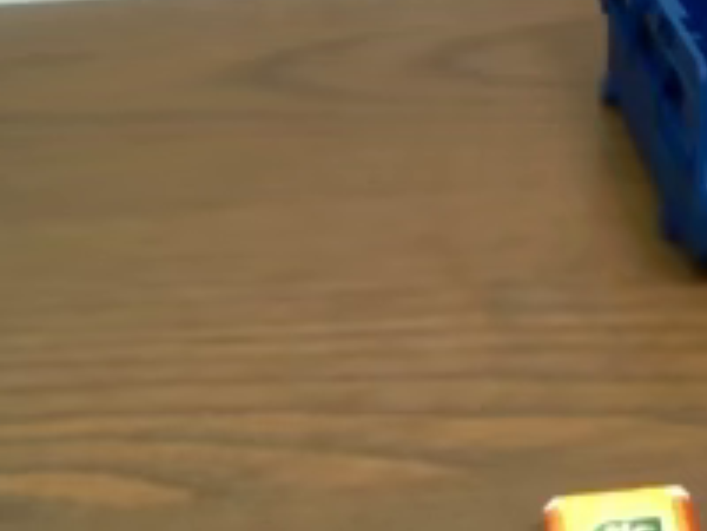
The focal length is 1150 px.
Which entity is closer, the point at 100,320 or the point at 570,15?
the point at 100,320

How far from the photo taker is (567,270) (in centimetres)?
40.1

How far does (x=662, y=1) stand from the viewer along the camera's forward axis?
0.388m

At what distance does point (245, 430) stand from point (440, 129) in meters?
0.182

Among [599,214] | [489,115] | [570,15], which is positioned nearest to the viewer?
[599,214]

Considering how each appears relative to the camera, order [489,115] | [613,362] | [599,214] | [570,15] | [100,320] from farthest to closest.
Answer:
[570,15] > [489,115] > [599,214] > [100,320] > [613,362]

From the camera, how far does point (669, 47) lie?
0.385 meters

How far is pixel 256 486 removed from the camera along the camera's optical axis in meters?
0.336

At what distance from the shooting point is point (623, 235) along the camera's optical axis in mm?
416

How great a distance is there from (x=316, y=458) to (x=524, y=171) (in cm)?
16.5

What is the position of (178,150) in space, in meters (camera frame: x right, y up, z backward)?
(-0.072, 0.049, -0.487)

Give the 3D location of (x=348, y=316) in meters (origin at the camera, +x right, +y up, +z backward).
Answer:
(-0.001, -0.016, -0.392)

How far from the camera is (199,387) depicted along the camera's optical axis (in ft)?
1.217

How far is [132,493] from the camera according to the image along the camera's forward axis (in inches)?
13.32

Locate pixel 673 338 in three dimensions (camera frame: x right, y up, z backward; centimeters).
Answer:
(10.5, -2.3, -36.9)

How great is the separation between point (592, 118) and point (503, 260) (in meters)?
0.107

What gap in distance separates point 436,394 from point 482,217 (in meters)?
0.095

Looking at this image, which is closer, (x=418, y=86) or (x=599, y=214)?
(x=599, y=214)

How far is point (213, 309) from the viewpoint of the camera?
0.402 meters

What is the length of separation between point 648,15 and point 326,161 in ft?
0.475

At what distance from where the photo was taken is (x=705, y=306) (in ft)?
1.249

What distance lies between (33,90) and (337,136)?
0.502 ft
